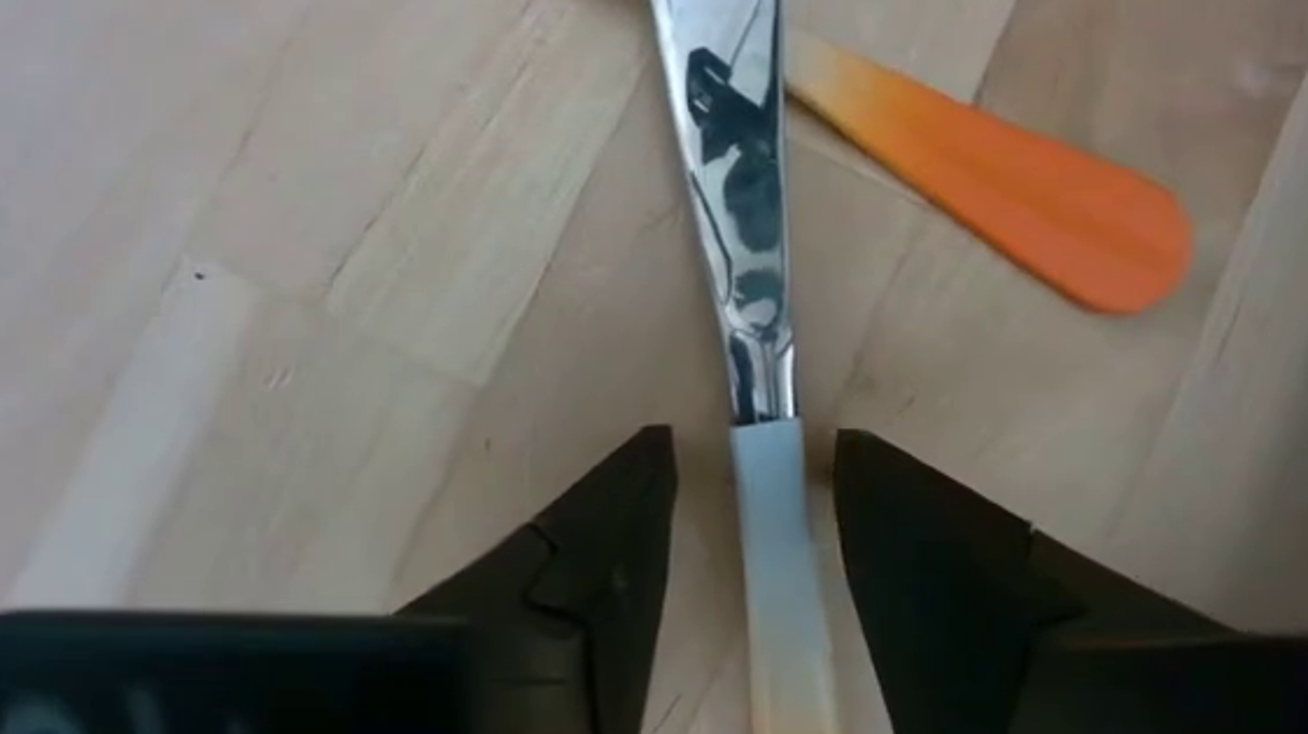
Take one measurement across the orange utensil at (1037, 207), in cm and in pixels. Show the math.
Actual size ≈ 5.5 cm
Edge pixels: (800, 102), (1186, 273)
Size in the image = √((1186 - 800)² + (273 - 102)²) = 422 px
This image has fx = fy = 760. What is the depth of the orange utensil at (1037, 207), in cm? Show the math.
Depth = focal length × actual size / size in the image = 760 × 5.5 / 422 = 9.9 cm
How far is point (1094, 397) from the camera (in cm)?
9.4
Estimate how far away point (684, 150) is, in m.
0.091
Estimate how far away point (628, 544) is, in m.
0.075
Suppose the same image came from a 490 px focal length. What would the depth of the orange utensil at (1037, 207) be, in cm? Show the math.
Depth = focal length × actual size / size in the image = 490 × 5.5 / 422 = 6.4 cm
